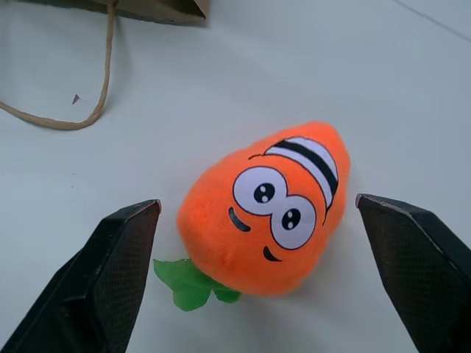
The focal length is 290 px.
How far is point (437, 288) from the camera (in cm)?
6.5
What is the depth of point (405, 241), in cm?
7.6
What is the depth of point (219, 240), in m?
0.114
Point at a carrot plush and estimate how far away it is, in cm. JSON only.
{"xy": [268, 210], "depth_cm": 11.4}
